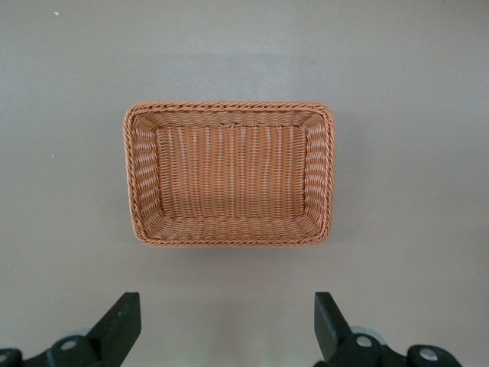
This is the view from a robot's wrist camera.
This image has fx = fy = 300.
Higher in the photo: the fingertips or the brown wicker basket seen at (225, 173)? the brown wicker basket seen at (225, 173)
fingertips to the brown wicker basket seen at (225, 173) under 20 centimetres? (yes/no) no
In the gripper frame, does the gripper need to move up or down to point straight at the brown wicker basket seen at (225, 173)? up
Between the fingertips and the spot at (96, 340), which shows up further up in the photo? the fingertips
